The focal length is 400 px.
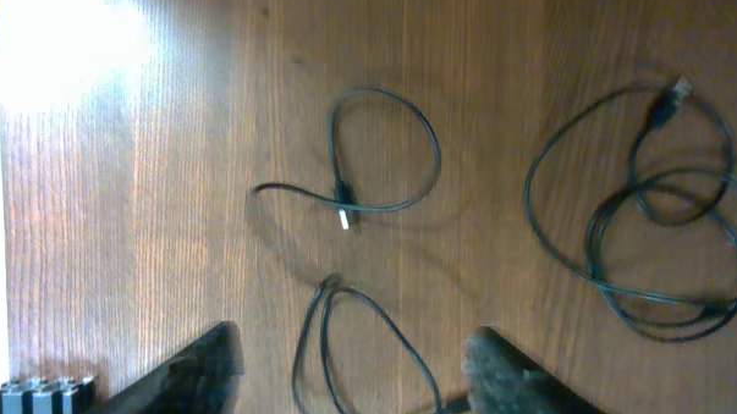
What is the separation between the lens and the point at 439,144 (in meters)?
0.279

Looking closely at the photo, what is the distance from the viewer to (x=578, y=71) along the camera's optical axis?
278mm

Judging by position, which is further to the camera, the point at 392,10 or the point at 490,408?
the point at 392,10

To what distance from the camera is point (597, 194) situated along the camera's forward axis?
0.282 meters

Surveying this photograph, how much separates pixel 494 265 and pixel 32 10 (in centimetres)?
36.9

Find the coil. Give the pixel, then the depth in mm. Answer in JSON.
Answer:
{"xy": [658, 230], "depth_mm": 284}

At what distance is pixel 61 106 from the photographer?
0.273m

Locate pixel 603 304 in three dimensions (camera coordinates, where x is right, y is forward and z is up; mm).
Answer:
(169, 285, -70)

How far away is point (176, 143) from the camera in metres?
0.276

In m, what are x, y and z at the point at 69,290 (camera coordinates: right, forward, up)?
(-0.214, 0.279, -0.059)

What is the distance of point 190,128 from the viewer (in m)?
0.275

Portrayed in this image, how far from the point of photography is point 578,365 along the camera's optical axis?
287mm

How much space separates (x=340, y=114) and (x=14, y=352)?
0.289 meters

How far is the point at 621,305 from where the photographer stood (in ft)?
0.937

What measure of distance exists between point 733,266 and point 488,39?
0.241 meters

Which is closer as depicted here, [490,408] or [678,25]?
[490,408]

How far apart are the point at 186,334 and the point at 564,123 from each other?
307mm

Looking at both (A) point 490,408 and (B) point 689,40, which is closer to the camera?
(A) point 490,408
